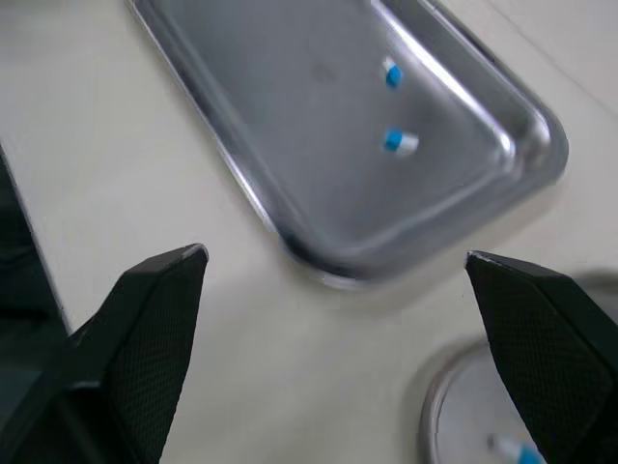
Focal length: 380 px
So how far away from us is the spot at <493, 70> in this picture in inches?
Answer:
10.4 inches
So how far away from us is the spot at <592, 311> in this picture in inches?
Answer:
2.6 inches
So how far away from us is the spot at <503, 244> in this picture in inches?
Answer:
8.7 inches
